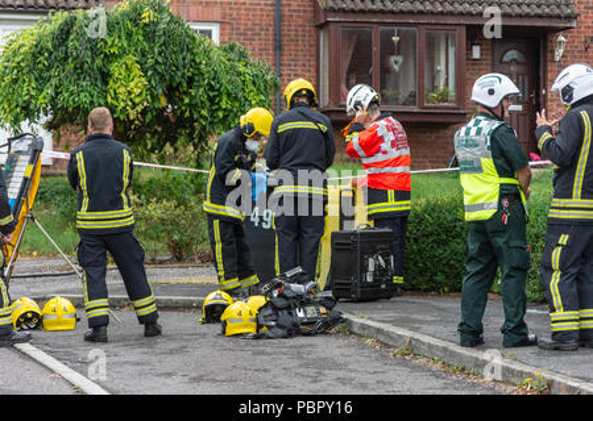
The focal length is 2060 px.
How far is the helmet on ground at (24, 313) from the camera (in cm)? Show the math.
Endpoints: (26, 297), (26, 330)
True size ≈ 30.3 cm
Size in pixels = 330 − 297 = 33 px
Depth = focal length × true size / size in pixels = 2060 × 30.3 / 33 = 1891.5 cm
